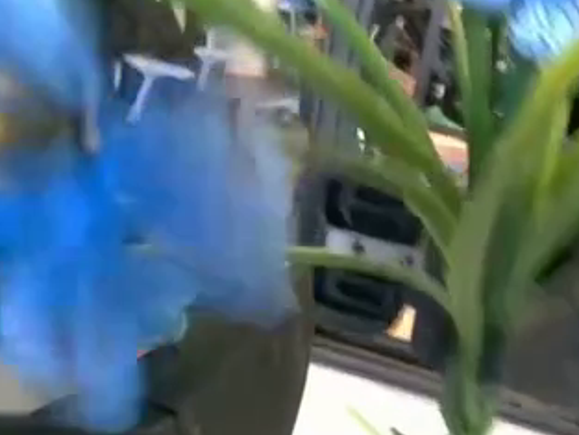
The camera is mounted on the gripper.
From where the picture was taken, pixel <217, 422> is about 7.1 cm away.
From where the picture was taken, pixel <320, 378> is about 65.2 cm away.
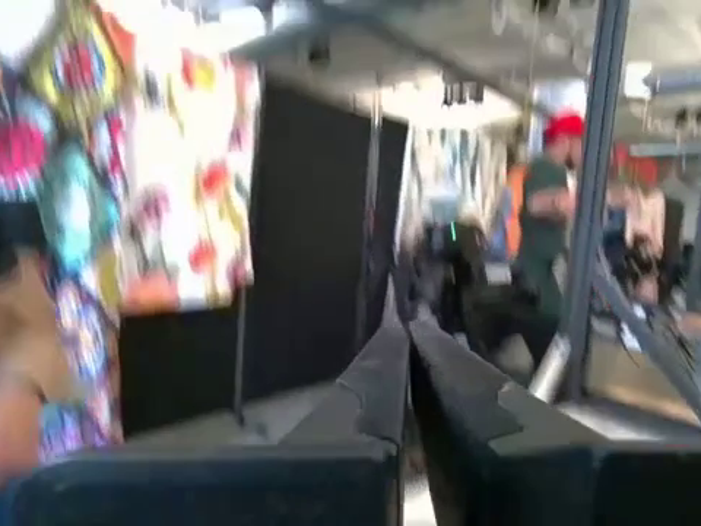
From where the picture was taken, pixel <50, 117> is about 148.5 cm away.
From where the picture was taken, pixel <364, 142> is about 281.7 cm away.
